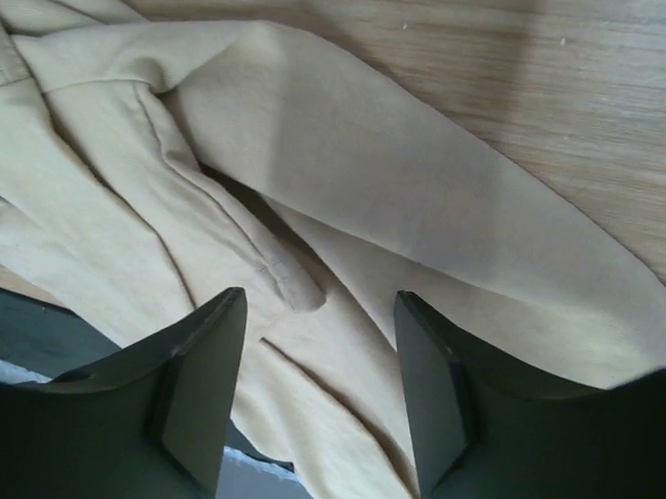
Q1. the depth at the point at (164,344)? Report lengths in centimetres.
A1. 9.3cm

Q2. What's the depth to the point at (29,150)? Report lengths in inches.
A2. 6.5in

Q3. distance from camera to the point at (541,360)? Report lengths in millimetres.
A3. 169mm

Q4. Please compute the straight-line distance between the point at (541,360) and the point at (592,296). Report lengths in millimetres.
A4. 36mm

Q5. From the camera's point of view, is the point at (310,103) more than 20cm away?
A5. no

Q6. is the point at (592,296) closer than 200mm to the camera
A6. yes

